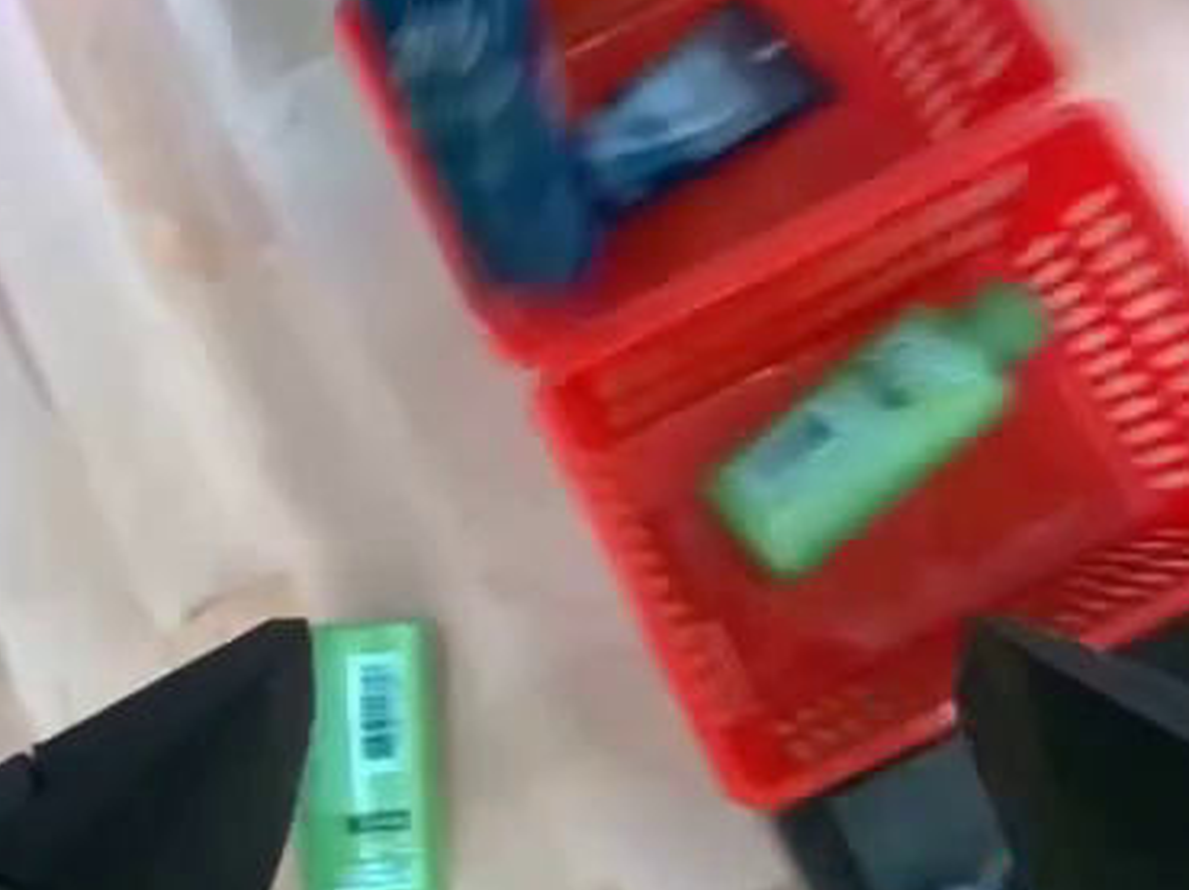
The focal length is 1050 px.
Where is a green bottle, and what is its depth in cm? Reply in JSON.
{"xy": [911, 400], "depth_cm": 26.7}
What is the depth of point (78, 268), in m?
0.329
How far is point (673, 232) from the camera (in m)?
0.306
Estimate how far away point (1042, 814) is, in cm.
10.3
